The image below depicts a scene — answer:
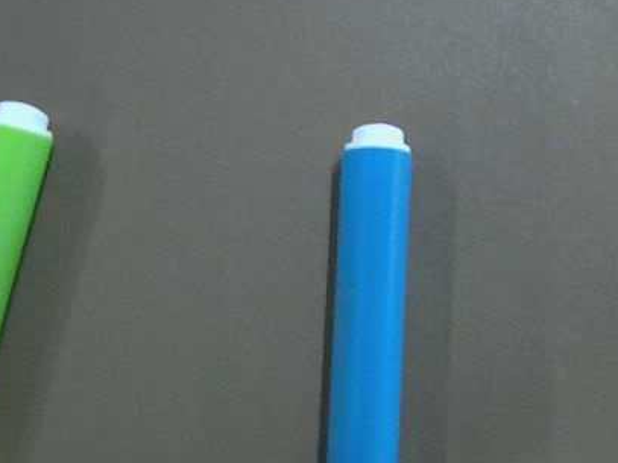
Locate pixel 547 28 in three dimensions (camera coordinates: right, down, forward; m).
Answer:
(0.058, -0.049, 0.167)

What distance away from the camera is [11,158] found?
0.152 m

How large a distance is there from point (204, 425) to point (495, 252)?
0.258 ft

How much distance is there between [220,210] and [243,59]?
37 millimetres

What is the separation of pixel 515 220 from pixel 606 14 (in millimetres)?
55

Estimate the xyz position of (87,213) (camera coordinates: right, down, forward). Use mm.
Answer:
(-53, -4, 166)

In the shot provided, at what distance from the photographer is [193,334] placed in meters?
0.164

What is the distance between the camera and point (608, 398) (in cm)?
16.4

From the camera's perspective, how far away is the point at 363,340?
6.04 inches

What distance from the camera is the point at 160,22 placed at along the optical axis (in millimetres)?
168

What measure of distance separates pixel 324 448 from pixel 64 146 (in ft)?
0.307

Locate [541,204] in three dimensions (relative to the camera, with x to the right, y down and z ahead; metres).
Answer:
(0.055, -0.006, 0.166)

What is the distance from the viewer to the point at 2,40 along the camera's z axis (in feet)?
0.551

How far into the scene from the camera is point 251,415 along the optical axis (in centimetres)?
16.4

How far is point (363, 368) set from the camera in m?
0.153

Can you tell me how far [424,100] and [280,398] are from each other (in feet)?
0.255

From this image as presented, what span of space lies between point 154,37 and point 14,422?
0.096 meters

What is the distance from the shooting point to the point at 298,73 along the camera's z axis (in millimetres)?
167
